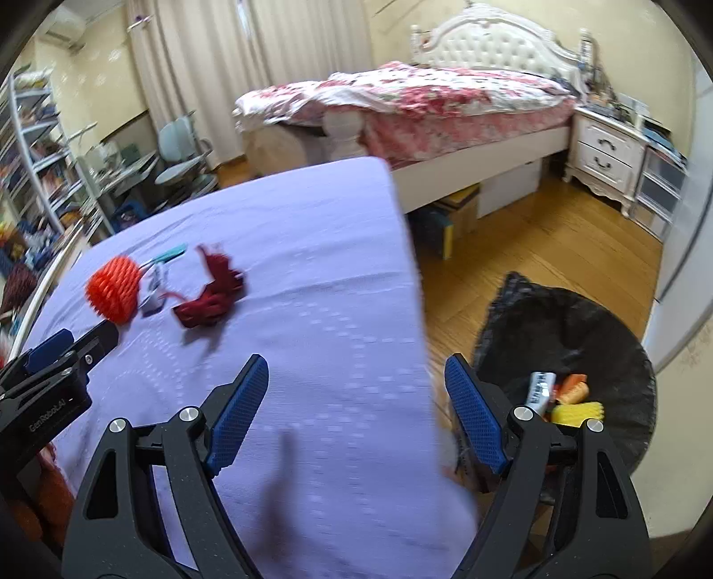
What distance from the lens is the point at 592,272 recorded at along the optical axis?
33.46 inches

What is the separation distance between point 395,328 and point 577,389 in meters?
0.29

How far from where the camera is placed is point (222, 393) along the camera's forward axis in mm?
83

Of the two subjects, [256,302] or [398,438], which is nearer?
[398,438]

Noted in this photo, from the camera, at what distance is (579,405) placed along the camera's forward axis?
0.703ft

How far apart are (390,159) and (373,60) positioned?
2.89m

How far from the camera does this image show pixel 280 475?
0.343 feet

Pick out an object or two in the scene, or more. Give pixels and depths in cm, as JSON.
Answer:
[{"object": "black-lined trash bin", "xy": [575, 339], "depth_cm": 28.1}]

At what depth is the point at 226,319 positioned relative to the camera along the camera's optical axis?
18.5cm

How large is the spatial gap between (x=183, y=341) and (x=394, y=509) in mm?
181

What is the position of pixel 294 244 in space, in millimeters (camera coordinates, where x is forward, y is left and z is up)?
(232, 54, 38)

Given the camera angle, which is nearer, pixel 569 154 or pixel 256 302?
pixel 256 302

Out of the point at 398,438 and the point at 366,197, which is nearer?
the point at 398,438

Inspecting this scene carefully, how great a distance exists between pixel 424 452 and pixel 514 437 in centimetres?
5.4

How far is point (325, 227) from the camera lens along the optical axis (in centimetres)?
24.0

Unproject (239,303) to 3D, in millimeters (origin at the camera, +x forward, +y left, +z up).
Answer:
(194, 90, -11)

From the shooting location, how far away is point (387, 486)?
96 mm

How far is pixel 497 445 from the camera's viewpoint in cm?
6.2
